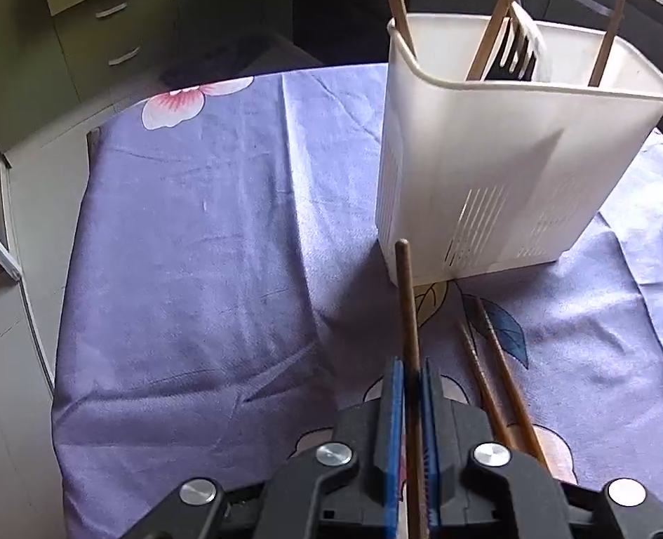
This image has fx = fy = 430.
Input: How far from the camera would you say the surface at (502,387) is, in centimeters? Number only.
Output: 24.0
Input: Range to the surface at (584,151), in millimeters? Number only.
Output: 180
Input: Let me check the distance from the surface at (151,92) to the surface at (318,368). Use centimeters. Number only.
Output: 174.2
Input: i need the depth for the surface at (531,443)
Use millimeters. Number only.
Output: 216
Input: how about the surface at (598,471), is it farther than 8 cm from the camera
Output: yep
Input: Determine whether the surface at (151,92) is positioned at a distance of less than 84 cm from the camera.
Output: nope
